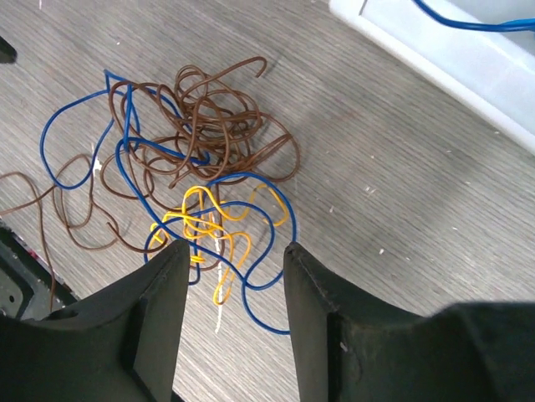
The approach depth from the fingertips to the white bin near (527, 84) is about 3.4 cm.
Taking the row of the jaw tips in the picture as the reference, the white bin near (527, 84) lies above it.
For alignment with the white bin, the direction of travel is right.
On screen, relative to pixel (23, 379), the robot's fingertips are higher.
